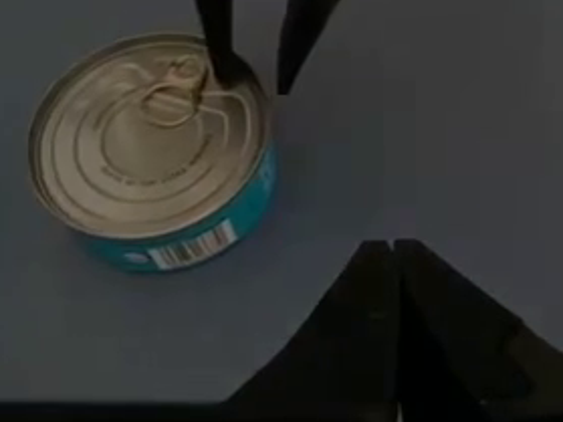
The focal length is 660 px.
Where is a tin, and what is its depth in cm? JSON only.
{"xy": [150, 148], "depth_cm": 23.0}
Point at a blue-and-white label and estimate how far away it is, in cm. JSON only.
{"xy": [164, 253], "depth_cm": 22.4}
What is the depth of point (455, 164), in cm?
25.4
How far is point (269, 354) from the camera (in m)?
0.221
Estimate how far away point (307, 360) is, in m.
0.065
